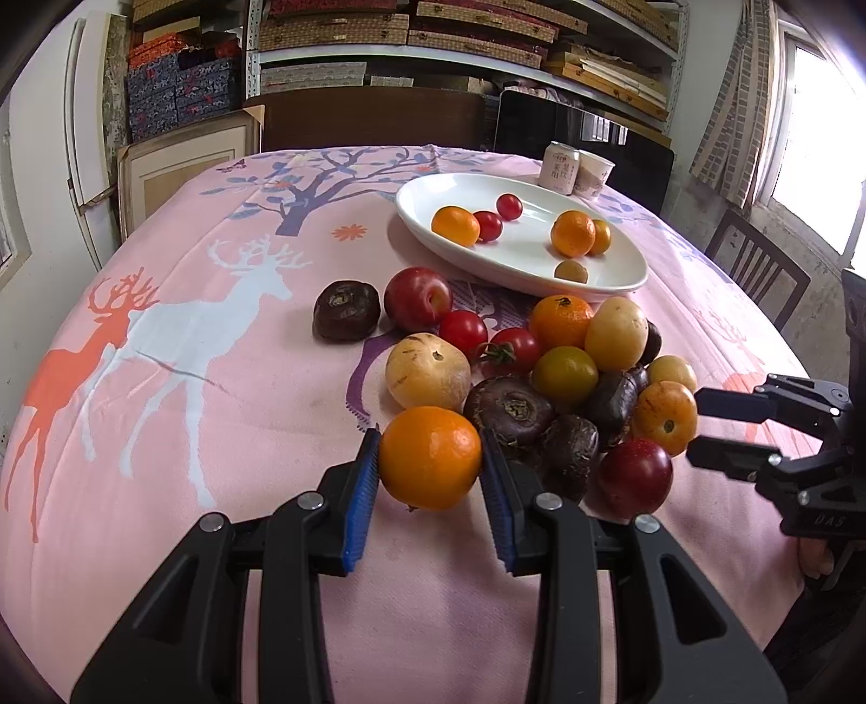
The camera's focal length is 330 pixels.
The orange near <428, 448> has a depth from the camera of 10 cm.
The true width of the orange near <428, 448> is 3 cm.
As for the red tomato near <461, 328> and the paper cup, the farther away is the paper cup.
